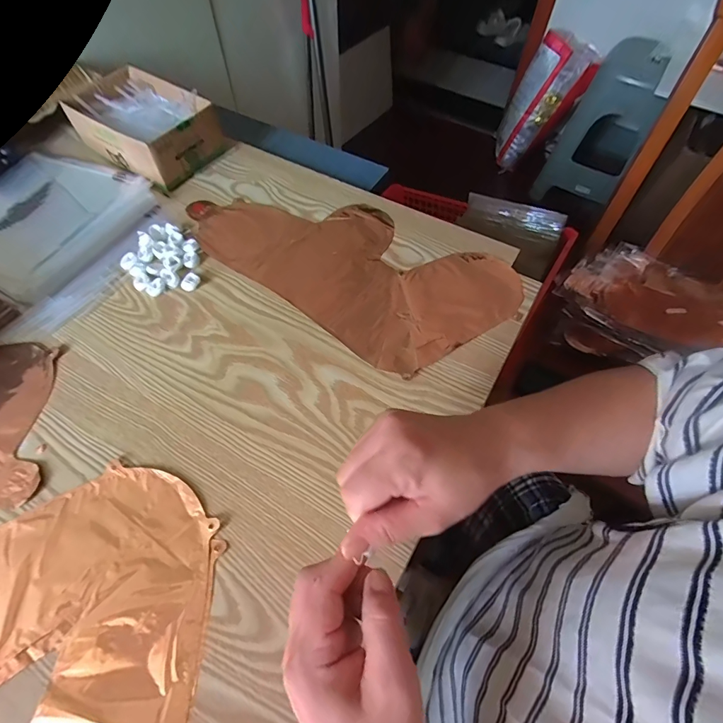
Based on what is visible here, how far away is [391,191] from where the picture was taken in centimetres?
103.4

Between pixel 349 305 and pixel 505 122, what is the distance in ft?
6.698

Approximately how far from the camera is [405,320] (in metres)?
0.456

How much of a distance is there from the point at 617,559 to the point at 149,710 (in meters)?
0.337

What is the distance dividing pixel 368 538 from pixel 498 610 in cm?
21.8

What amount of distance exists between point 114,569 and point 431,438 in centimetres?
29.3

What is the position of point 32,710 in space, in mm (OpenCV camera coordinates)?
(-234, 248, 282)

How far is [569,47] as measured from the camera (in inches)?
73.77

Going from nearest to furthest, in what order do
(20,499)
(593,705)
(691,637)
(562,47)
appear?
(691,637) < (593,705) < (20,499) < (562,47)

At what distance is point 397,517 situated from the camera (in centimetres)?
22.7

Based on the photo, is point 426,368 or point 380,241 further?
point 380,241

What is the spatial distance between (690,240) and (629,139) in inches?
56.80

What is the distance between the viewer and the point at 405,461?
222mm

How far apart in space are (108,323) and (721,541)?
1.840 ft

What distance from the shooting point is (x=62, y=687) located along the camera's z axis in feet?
0.941

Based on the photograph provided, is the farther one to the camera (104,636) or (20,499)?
(20,499)

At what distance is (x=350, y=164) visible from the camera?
0.658m

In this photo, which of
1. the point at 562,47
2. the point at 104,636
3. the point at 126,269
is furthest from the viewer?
the point at 562,47

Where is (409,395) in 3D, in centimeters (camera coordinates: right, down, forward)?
(5.0, 3.5, 40.8)

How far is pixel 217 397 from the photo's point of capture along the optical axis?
410 mm

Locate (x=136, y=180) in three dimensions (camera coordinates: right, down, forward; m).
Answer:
(-0.326, -0.262, 0.573)

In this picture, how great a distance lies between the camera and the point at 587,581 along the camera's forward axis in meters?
0.264

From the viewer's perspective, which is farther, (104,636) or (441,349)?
(441,349)
